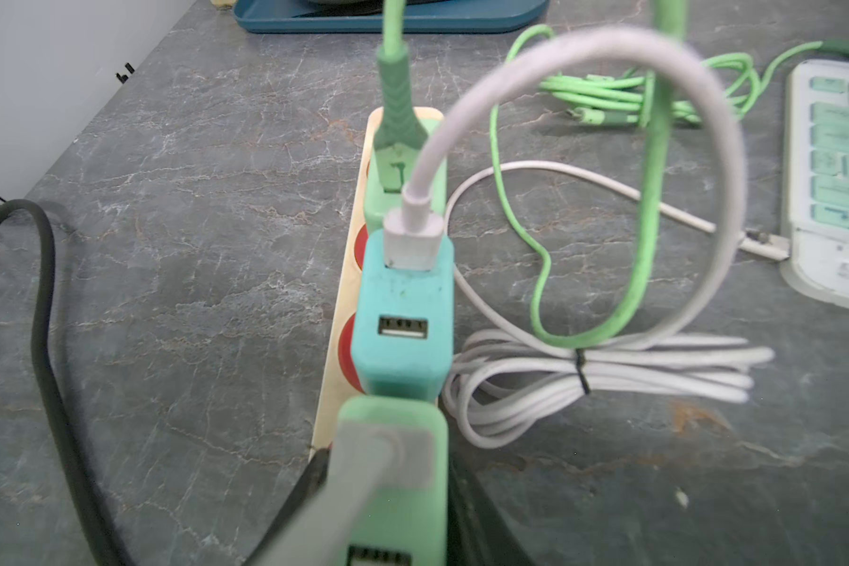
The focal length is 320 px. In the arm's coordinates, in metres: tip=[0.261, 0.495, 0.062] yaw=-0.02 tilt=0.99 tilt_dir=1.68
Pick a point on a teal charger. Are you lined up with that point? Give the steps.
Teal charger: pixel (403, 353)
Going straight down, the gripper lands at: (410, 466)
Offset right in the picture ~ 0.010 m (measured parallel to the ground, though from here the point appears left of the landing spot)
Offset up in the picture ~ 0.020 m
Picture right, in the arm's axes = (cos(yaw), sin(yaw)) = (cos(-0.02), sin(-0.02)) = (1.000, -0.020)
Picture up, in the arm's axes = (-sin(yaw), cos(yaw)) = (0.020, 1.000)
Move = offset right * picture right + offset up * picture up = 0.010 * (1.000, -0.020) + 0.020 * (0.020, 1.000) = (0.010, 0.020) m
New position = tip + move = (0.261, 0.495) + (0.010, 0.020) = (0.271, 0.515) m
Distance to move = sqrt(0.010**2 + 0.020**2) = 0.022 m
Lined up (within 0.02 m)? 0.022 >= 0.02, so no
